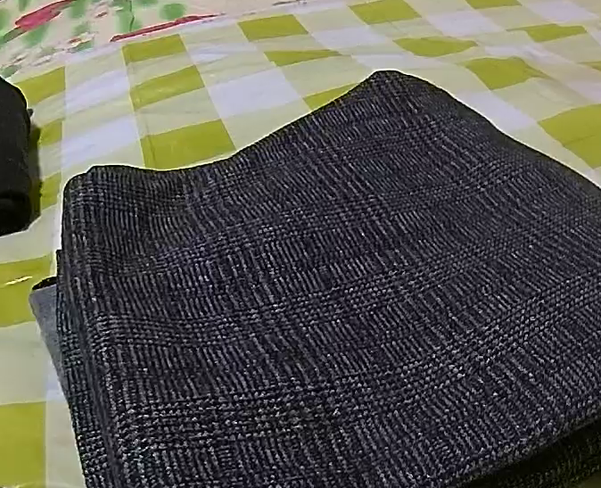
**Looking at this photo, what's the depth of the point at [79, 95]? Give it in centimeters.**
roughly 53.7 centimeters

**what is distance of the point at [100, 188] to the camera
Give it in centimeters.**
roughly 25.9 centimeters

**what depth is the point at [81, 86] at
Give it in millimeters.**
roughly 552 millimeters

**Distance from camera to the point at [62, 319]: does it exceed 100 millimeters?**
yes

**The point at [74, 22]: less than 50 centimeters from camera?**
no

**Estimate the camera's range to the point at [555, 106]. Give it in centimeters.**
roughly 38.4 centimeters

